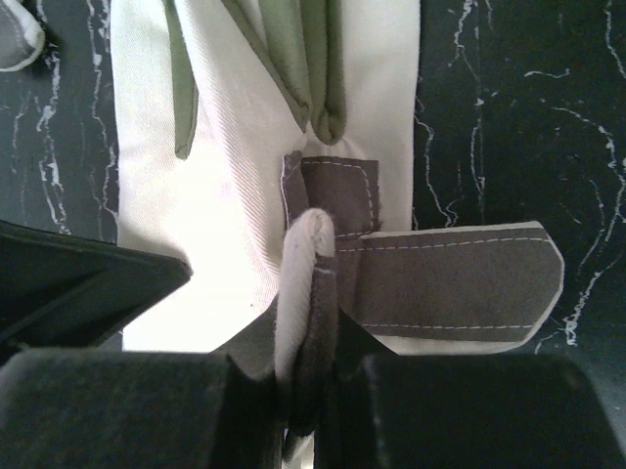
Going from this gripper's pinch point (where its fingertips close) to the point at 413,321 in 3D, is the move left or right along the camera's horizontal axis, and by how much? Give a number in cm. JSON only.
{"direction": "right", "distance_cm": 3.9}

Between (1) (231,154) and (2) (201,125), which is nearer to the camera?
(1) (231,154)

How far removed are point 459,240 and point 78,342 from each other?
15.3cm

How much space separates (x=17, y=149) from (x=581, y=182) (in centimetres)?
33.2

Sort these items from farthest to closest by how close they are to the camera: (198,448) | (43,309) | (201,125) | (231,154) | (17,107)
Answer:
(17,107) → (201,125) → (43,309) → (231,154) → (198,448)

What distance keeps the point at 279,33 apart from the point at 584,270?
0.452ft

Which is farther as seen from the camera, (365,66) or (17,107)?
(17,107)

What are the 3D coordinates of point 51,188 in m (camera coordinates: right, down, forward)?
(-0.175, -0.034, 0.253)

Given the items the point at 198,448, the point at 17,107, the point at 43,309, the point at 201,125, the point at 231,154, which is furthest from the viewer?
the point at 17,107

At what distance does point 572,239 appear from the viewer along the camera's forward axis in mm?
131

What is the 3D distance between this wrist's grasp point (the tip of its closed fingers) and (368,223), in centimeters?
3.5

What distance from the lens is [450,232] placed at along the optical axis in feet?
0.46

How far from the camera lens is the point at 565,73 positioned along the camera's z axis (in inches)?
5.08

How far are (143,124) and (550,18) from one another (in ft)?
0.55

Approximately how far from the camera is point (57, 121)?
246 millimetres

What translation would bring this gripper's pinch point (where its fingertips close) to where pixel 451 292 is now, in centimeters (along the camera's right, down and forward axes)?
(5.2, 0.0, -1.3)

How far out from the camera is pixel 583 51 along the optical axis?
0.13 meters

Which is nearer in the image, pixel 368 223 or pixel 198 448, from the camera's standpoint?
pixel 198 448

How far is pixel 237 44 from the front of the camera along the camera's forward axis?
0.13m

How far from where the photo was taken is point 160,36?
0.556 feet

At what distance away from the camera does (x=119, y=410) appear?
0.099 feet

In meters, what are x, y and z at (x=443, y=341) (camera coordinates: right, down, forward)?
(0.046, 0.036, 0.135)

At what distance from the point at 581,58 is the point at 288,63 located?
0.10m

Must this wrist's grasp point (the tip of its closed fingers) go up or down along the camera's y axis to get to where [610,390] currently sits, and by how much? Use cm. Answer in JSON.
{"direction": "down", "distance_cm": 3.2}

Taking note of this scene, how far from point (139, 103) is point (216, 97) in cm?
7.3

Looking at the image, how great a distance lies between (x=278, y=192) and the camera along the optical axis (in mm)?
133

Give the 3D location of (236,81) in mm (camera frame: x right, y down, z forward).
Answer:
(-26, -52, 126)
